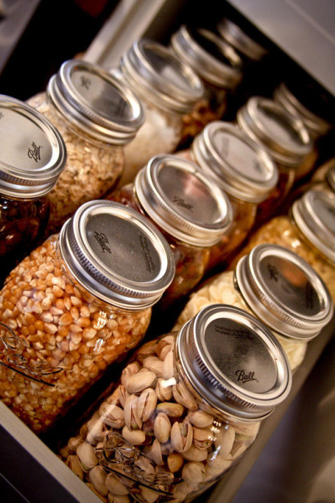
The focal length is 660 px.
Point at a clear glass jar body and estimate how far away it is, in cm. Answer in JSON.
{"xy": [157, 434], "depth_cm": 44.4}
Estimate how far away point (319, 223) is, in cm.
64.6
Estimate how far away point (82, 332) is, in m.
0.47
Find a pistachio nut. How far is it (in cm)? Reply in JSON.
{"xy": [132, 413], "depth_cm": 45.3}
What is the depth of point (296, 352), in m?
0.58
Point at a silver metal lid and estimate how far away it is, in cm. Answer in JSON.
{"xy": [116, 254], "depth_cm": 47.0}
